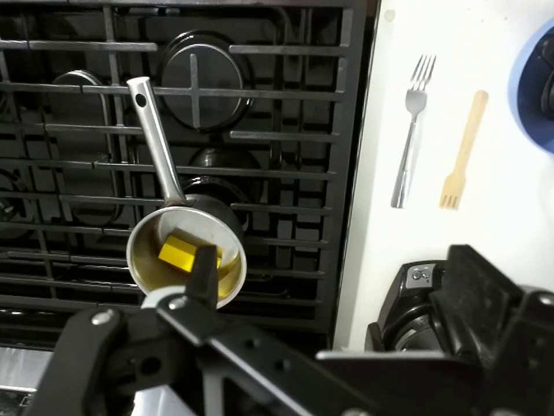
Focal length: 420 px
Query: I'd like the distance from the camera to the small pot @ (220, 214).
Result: Approximately 51.8 centimetres.
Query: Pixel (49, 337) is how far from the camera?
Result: Approximately 66.8 centimetres.
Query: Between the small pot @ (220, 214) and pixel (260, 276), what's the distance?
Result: Approximately 17.2 centimetres.
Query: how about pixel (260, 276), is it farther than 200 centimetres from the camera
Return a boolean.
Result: False
